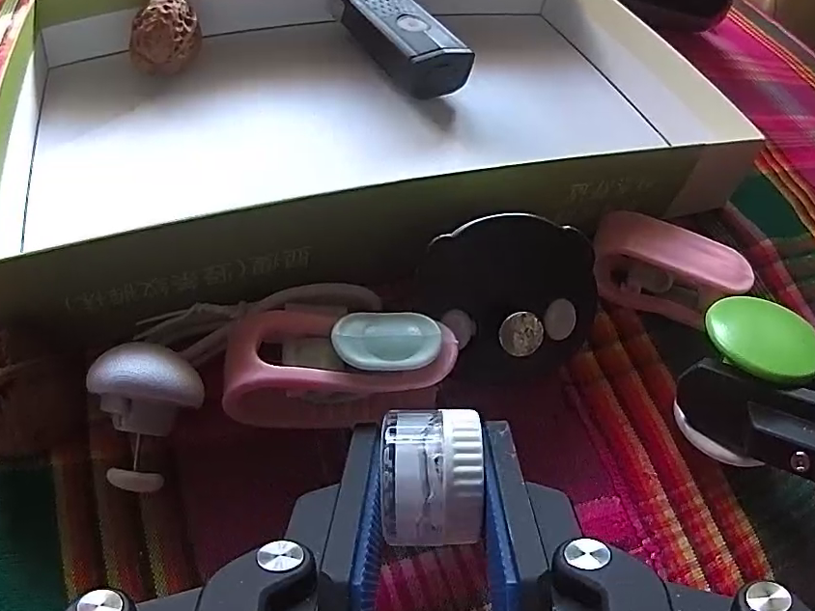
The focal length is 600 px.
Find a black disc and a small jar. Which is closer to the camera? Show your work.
Black disc: pixel (511, 291), depth ≈ 13.5 cm
Small jar: pixel (434, 484), depth ≈ 10.0 cm
Compare the depths: 10.0 < 13.5
Answer: small jar
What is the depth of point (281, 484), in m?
0.12
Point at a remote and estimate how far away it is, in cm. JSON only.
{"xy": [405, 40], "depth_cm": 19.6}
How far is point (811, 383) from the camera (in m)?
0.12
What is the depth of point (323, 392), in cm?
11.9
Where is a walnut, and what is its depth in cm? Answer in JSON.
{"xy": [165, 32], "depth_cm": 18.3}
